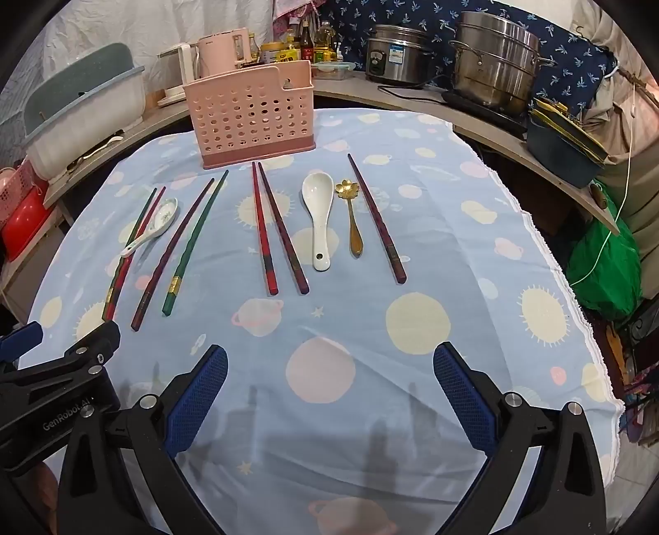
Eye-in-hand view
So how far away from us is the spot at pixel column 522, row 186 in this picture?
Its depth is about 20.9 in.
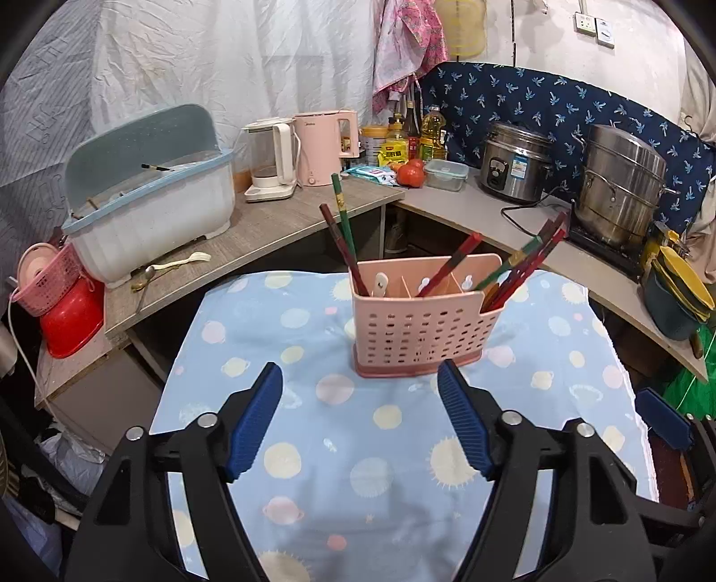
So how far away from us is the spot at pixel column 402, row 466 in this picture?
Its depth is about 10.4 in.
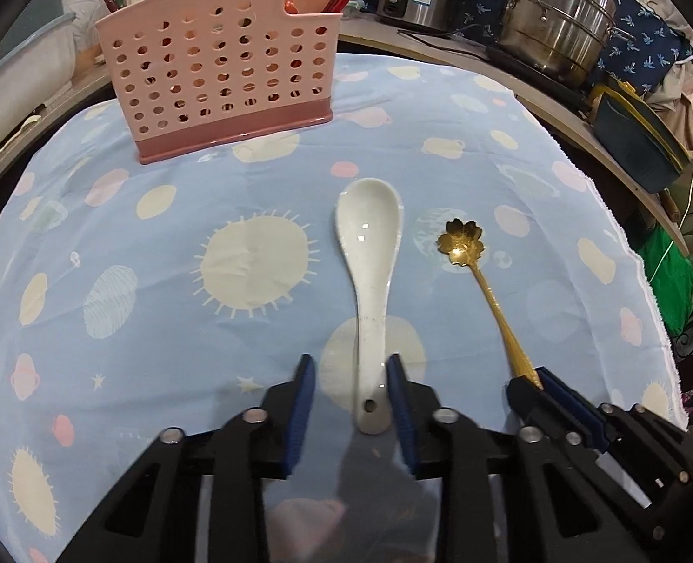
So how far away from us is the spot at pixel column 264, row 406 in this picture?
Its depth is about 3.3 in.
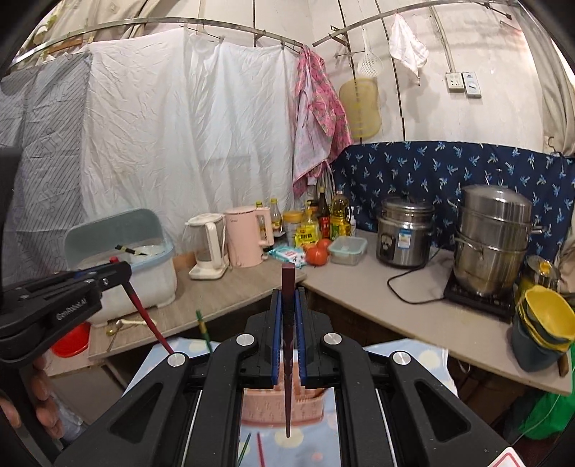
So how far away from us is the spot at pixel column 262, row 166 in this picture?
Its depth is about 42.2 in.
